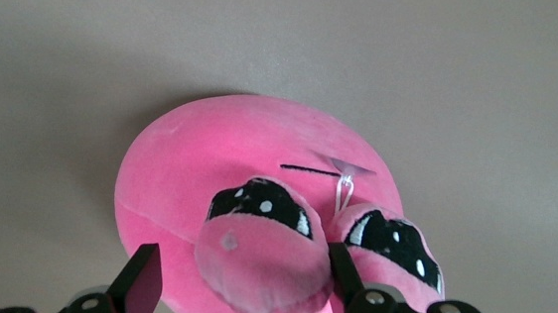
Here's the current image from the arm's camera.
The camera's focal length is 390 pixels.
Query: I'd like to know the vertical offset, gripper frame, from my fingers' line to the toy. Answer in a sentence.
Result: I'd say 3 centimetres up.
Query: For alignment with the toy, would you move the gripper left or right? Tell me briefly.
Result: Left, as far as I can tell.
